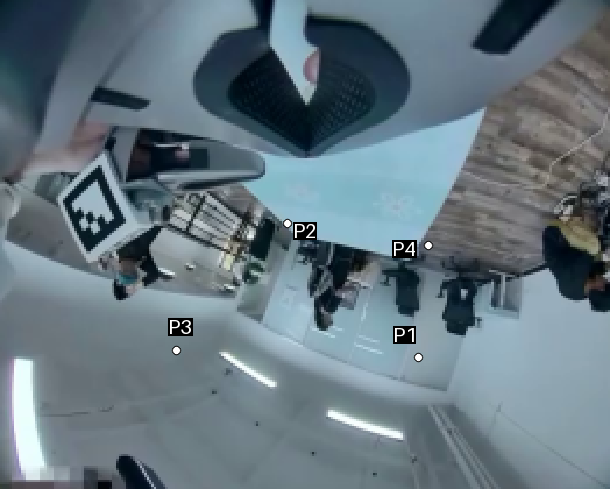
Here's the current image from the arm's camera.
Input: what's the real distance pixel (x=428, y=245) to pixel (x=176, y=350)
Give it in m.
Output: around 5.06 m
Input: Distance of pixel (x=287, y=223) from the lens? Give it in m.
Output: around 1.13 m
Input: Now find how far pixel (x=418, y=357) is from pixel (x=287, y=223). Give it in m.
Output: around 3.46 m
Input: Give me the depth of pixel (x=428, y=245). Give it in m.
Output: around 2.18 m
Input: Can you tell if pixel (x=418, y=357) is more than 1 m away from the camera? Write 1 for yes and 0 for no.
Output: 1
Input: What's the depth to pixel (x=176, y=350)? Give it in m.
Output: around 3.01 m
